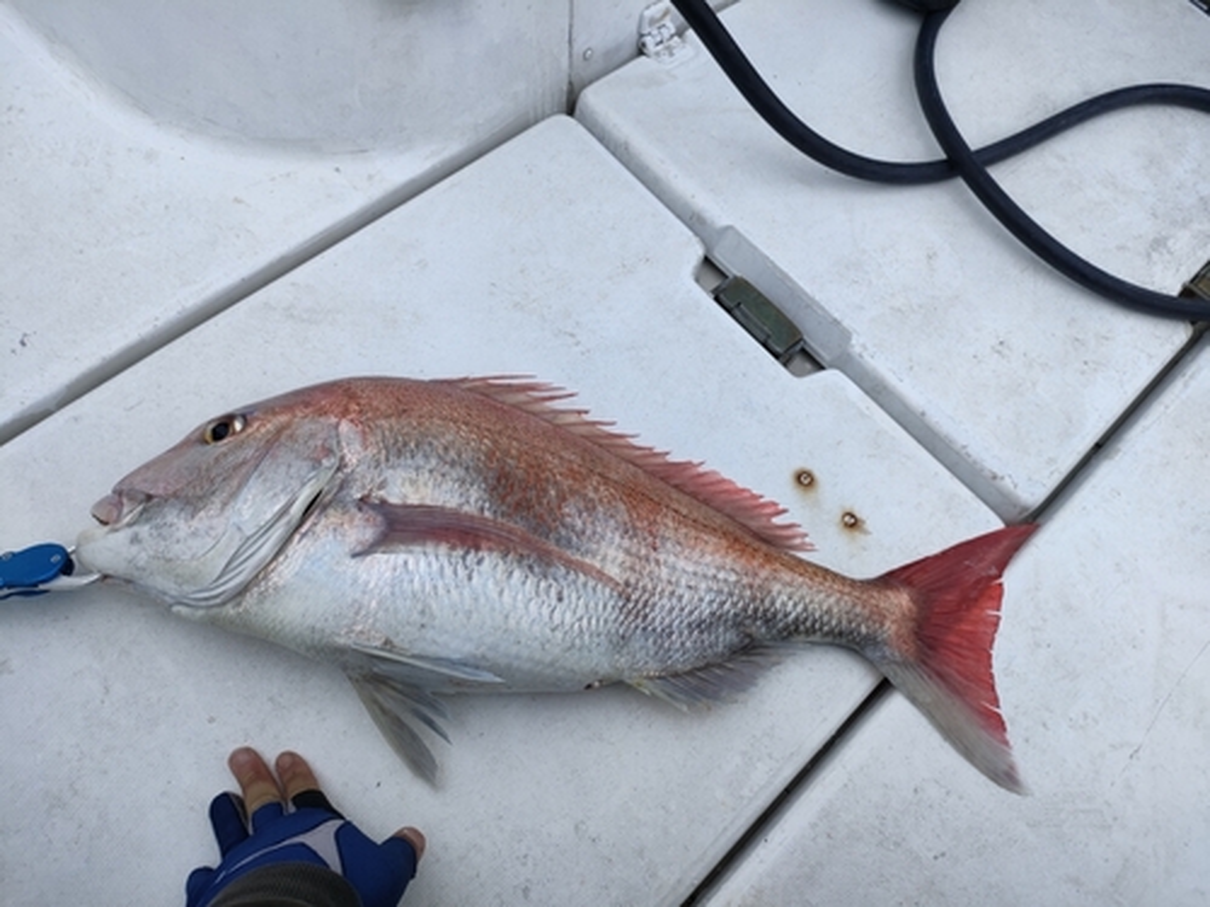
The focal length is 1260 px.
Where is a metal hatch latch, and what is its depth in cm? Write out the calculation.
Pixel: (761, 318)
Endpoints: (719, 284), (804, 351)
Apparent size = sqrt((804 - 719)^2 + (351 - 284)^2) = 108 px
True size: about 7.5 cm
Depth = focal length * true size / apparent size = 1260 * 7.5 / 108 = 87.5 cm
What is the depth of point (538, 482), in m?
0.682
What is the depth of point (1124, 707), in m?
0.767
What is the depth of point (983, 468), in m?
0.825
